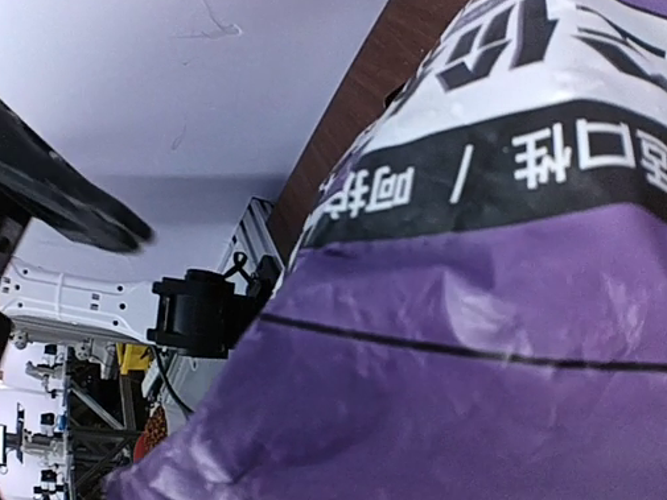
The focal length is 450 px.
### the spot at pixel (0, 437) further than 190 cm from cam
Yes.

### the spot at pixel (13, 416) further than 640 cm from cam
No.

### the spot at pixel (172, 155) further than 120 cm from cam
No.

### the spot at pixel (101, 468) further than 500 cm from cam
No.

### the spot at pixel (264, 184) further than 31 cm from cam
Yes.

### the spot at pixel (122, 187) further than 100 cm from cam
No.

